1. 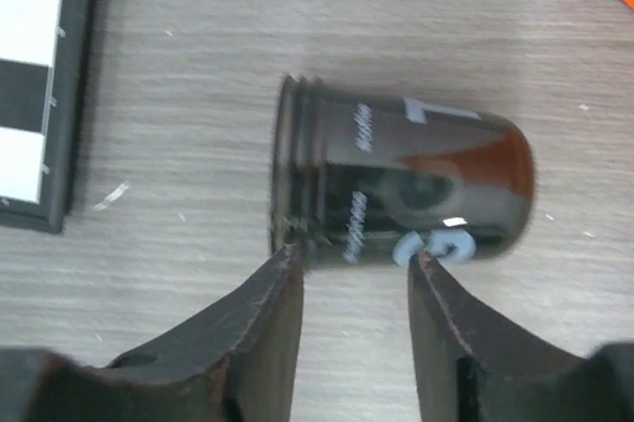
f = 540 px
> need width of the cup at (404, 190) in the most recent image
roughly 66 mm
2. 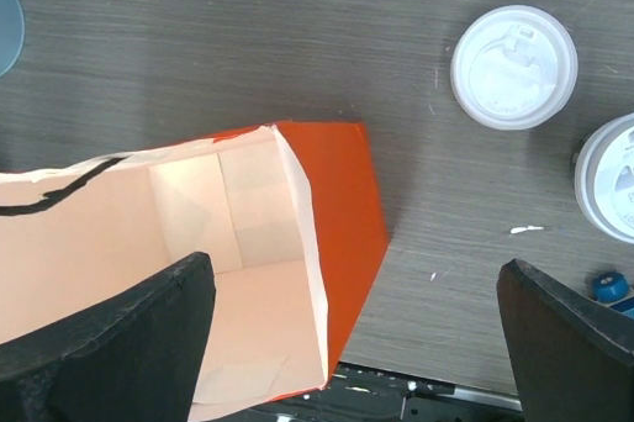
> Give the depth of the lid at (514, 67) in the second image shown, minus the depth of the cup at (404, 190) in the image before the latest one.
206 mm
